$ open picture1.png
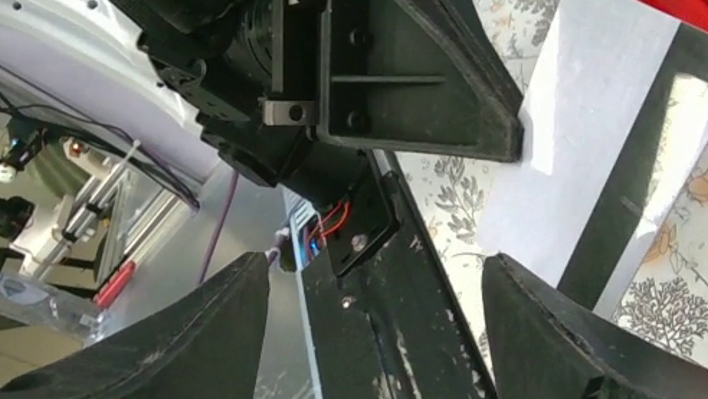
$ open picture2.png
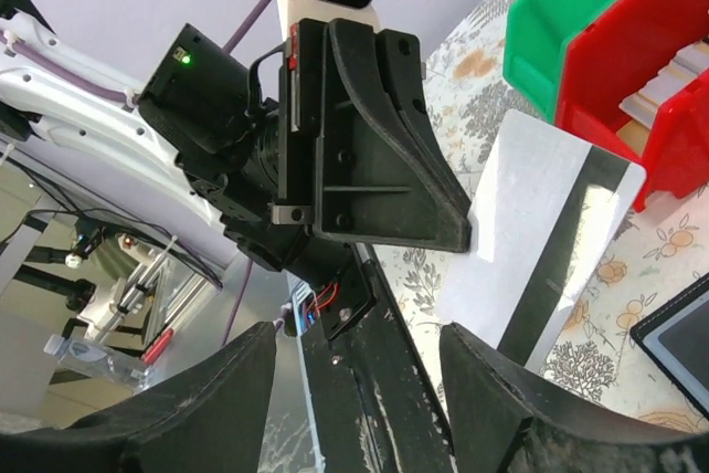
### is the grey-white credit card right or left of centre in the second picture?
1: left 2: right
2

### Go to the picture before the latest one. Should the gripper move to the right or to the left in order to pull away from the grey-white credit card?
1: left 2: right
1

